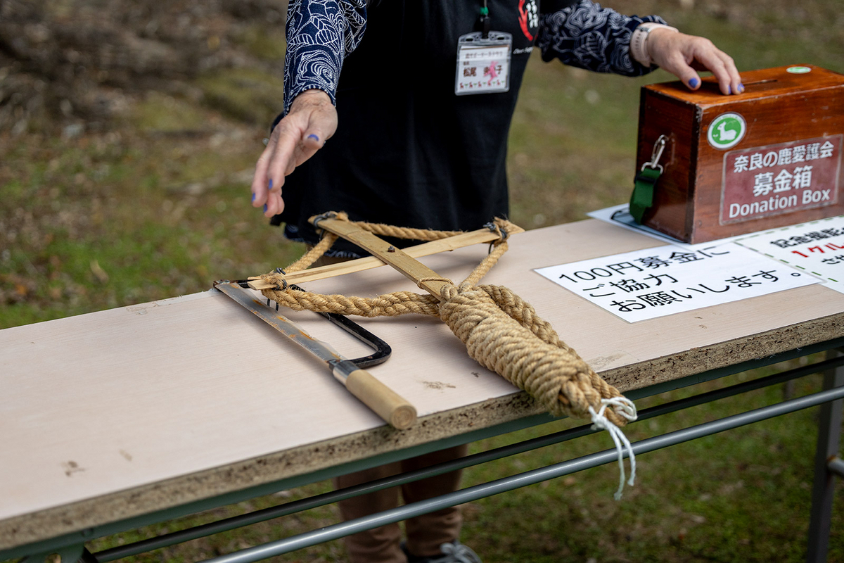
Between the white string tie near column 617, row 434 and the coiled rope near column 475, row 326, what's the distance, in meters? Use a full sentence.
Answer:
As the crow flies, the white string tie near column 617, row 434 to the coiled rope near column 475, row 326 is 0.21m.
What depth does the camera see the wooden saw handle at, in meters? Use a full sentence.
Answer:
The wooden saw handle appears at a camera distance of 1.27m.
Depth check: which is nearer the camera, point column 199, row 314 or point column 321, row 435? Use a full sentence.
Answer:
In the comparison between point column 199, row 314 and point column 321, row 435, the closer to the camera is point column 321, row 435.
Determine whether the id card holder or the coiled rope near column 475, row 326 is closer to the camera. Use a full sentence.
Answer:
Of the id card holder and the coiled rope near column 475, row 326, the lower depth value goes to the coiled rope.
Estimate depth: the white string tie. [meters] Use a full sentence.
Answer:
The range from the camera to the white string tie is 1.30m.
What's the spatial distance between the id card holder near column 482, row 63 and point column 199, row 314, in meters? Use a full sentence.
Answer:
The vector from the id card holder near column 482, row 63 to point column 199, row 314 has a length of 0.57m.
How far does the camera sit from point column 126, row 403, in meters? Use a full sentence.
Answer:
Point column 126, row 403 has a depth from the camera of 1.32m.
